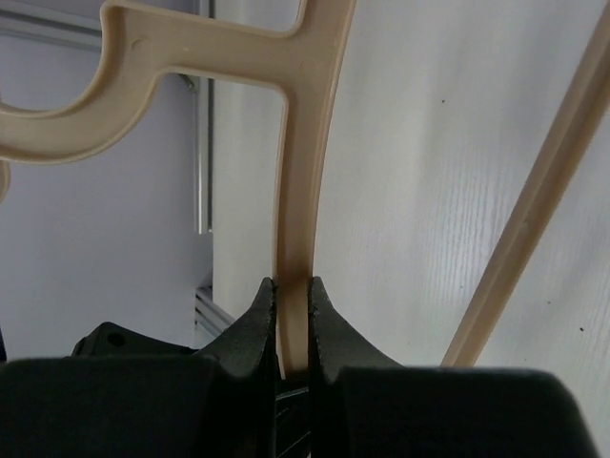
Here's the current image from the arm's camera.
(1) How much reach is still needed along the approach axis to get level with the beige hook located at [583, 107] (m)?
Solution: 0.126
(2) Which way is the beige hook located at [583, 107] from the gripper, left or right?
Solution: right
